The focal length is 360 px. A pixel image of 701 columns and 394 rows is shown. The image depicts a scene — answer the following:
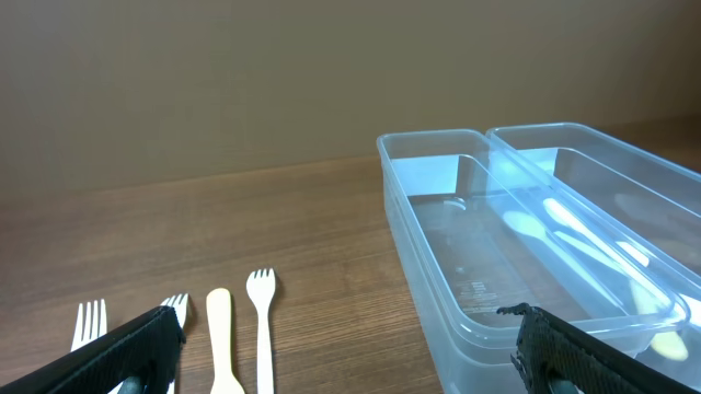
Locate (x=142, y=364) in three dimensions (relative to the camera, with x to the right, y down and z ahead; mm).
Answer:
(-47, 38, 79)

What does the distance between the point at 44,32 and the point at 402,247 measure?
528 mm

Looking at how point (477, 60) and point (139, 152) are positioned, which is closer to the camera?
point (139, 152)

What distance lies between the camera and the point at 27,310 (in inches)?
13.57

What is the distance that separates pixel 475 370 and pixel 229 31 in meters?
0.511

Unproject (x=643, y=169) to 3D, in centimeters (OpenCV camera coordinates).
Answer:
(30.2, -3.0, 36.3)

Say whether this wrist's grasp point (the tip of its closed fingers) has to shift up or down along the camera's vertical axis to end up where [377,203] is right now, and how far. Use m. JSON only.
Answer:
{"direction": "up", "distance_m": 0.027}

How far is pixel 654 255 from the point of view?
232mm

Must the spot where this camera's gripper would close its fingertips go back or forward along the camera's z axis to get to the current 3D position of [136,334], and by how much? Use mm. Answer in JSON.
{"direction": "back", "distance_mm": 18}

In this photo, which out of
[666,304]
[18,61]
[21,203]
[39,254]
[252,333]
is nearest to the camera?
[666,304]

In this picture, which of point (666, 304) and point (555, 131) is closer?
point (666, 304)

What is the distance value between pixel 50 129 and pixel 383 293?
1.755 ft

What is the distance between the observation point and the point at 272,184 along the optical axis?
56.0 cm

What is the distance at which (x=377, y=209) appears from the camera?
18.94 inches

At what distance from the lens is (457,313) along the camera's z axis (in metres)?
0.197

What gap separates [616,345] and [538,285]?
0.476 ft

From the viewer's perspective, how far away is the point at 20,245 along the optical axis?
44.3 cm

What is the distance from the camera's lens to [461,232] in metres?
0.425

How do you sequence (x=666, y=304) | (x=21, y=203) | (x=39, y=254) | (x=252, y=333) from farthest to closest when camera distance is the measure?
(x=21, y=203)
(x=39, y=254)
(x=252, y=333)
(x=666, y=304)

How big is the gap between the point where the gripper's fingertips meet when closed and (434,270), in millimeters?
140

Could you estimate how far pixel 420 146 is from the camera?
45.5 cm

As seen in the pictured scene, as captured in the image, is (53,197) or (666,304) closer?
(666,304)

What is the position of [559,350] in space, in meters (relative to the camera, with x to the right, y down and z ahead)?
(0.046, 0.033, 0.077)

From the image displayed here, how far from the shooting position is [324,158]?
0.633 meters

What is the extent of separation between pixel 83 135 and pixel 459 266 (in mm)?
561

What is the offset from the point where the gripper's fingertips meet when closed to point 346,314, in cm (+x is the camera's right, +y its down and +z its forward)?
(-0.3, 7.3, 23.0)

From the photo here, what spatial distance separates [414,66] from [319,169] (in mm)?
232
